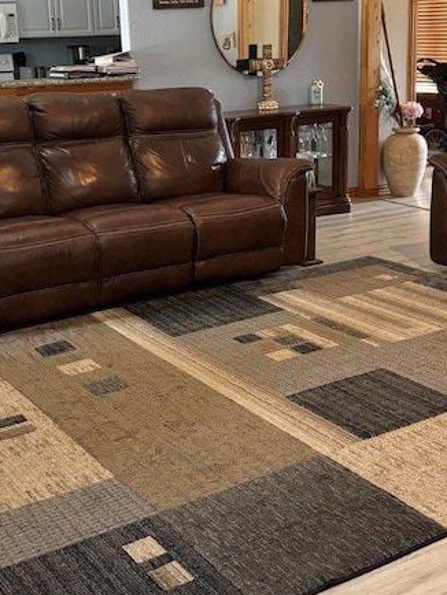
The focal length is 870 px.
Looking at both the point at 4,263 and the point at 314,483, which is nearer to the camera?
the point at 314,483

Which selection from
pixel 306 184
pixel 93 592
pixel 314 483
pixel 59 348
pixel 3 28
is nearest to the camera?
pixel 93 592

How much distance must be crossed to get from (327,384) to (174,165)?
1.91 metres

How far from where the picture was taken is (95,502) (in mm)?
2592

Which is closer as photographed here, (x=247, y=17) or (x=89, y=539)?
(x=89, y=539)

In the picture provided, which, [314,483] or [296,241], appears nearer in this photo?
[314,483]

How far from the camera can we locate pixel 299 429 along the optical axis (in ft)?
9.87

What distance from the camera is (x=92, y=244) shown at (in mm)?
4083

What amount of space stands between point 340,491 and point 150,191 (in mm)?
2533

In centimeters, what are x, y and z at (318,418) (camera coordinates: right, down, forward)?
(33, 42, 309)

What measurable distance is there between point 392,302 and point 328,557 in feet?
7.23

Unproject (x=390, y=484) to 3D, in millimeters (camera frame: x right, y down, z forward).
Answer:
(498, 558, 2658)

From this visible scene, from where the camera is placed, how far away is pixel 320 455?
2827 mm

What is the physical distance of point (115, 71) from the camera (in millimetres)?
5634

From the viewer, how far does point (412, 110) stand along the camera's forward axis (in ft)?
21.6

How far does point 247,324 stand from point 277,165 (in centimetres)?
109

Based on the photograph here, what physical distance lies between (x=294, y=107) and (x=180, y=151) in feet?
5.70

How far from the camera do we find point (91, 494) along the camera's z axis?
264 cm

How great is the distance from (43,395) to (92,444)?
480 mm

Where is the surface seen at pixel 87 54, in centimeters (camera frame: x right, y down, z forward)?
(-137, -244, 864)

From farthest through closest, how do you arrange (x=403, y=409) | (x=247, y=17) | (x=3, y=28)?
1. (x=3, y=28)
2. (x=247, y=17)
3. (x=403, y=409)

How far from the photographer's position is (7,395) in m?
3.35

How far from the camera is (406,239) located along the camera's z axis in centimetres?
562
